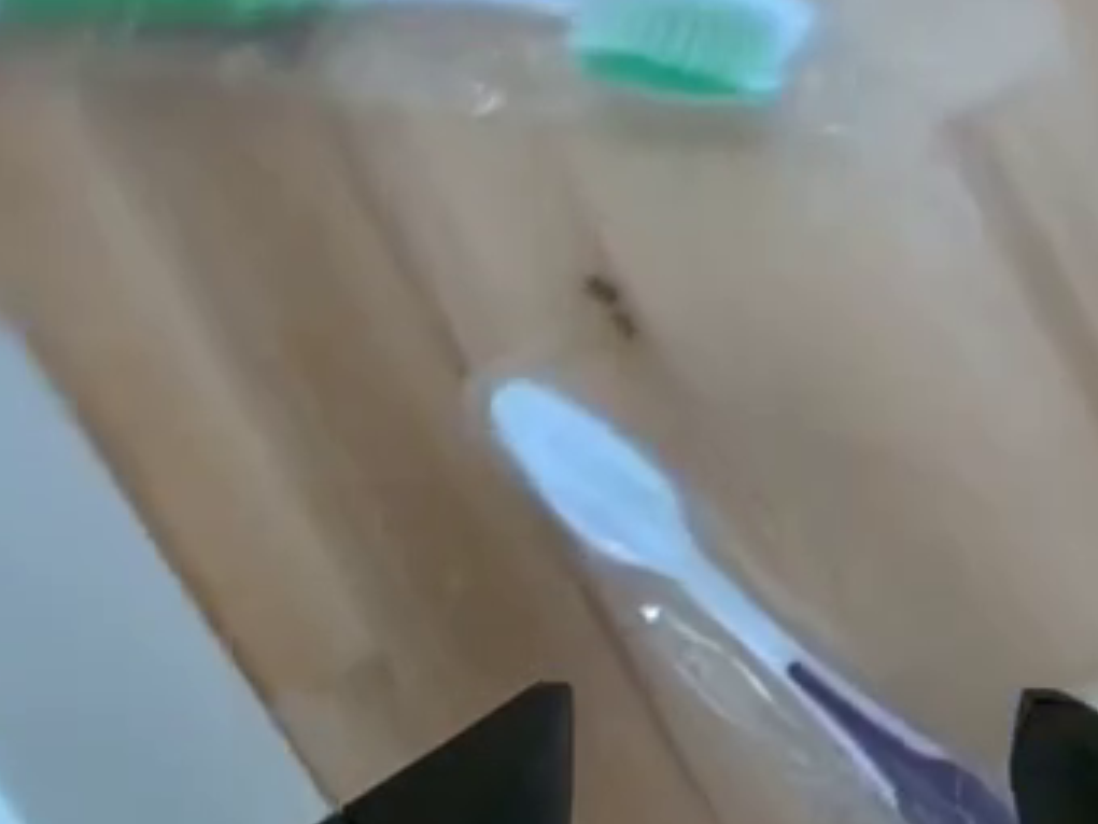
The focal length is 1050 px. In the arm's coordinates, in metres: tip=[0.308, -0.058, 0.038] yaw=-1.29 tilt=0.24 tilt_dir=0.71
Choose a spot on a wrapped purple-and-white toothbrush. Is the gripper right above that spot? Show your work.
Wrapped purple-and-white toothbrush: pixel (747, 693)
Where the gripper would land: (802, 632)
Offset right in the image ≈ -0.008 m
Offset up in the image ≈ -0.010 m
Image right, in the arm's axes = (cos(yaw), sin(yaw)) = (cos(-1.29), sin(-1.29)) = (0.277, -0.961)
Image up, in the arm's axes = (-sin(yaw), cos(yaw)) = (0.961, 0.277)
Move = offset right × image right + offset up × image up = -0.008 × (0.277, -0.961) + (-0.010) × (0.961, 0.277) = (-0.012, 0.005) m
Goal = tip + move = (0.308, -0.058) + (-0.012, 0.005) = (0.296, -0.053) m
Distance to move = √((-0.012)² + 0.005²) = 0.013 m
Lined up (within 0.02 m)? 0.013 < 0.02, so yes
